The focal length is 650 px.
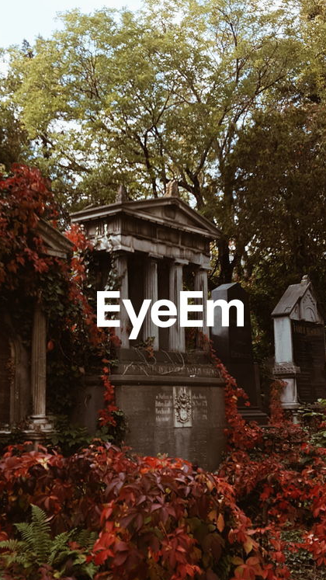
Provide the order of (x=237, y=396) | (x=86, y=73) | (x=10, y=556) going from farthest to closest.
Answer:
(x=86, y=73), (x=237, y=396), (x=10, y=556)

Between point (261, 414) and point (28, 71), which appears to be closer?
point (261, 414)

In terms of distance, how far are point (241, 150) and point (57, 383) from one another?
1381cm

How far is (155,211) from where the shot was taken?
13453 millimetres

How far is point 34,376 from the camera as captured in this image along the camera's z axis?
31.2 ft

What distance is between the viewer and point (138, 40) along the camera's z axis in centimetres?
2142

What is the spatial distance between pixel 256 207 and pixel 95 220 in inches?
380

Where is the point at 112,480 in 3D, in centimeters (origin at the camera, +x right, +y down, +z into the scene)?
(-31, 117, 397)

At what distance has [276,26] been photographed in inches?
887

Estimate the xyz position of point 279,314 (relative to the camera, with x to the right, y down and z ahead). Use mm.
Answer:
(2930, 629, 16408)

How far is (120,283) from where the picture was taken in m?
12.6

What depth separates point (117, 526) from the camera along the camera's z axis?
3.66 m

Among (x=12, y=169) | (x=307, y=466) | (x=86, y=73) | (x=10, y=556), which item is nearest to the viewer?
(x=10, y=556)

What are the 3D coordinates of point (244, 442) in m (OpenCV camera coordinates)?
(1.51, 2.84, 12.08)

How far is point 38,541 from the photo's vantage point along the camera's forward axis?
4.56 m

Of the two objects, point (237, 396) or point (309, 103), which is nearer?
point (237, 396)

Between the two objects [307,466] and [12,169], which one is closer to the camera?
[307,466]

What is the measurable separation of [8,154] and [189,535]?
658 inches

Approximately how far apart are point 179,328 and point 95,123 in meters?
10.8

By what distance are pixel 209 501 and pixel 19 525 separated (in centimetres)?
150

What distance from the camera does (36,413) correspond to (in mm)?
9362

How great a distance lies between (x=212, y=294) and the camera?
15473 mm

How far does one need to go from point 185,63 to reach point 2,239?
50.5ft
